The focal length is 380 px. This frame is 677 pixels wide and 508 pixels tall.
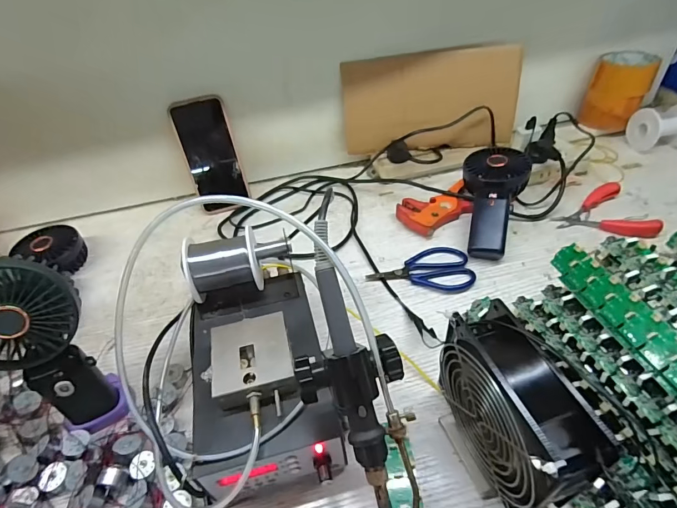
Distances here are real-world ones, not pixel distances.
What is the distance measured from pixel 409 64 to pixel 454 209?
22.7 centimetres

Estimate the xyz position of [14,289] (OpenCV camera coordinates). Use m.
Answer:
(-0.280, 0.031, 0.326)

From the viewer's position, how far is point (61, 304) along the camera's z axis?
12.17 inches

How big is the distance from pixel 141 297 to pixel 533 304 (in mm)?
462

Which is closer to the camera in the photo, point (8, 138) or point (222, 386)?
point (222, 386)

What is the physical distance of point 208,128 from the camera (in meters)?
0.561

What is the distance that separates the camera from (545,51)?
685mm

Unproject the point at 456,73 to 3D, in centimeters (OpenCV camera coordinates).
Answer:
(17.4, -26.5, 57.0)

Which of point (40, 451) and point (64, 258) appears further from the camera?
point (64, 258)

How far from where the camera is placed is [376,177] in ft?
2.110

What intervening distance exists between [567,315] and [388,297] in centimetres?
18.3

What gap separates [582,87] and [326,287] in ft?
2.221

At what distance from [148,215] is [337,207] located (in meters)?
0.299

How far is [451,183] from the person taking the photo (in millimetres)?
597

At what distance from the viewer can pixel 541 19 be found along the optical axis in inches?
26.12

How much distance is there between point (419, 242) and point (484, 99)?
0.815 ft

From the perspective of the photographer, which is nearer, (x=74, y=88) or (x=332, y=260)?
(x=332, y=260)

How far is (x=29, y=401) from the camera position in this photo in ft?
1.232

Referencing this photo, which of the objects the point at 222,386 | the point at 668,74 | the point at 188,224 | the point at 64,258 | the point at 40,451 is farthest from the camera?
the point at 668,74

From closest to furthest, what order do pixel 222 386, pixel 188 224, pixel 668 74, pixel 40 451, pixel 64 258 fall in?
pixel 222 386, pixel 40 451, pixel 64 258, pixel 188 224, pixel 668 74

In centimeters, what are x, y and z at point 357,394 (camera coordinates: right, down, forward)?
(1.1, 8.3, 22.8)

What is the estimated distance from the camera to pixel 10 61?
1.581 feet

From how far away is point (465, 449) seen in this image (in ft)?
1.076
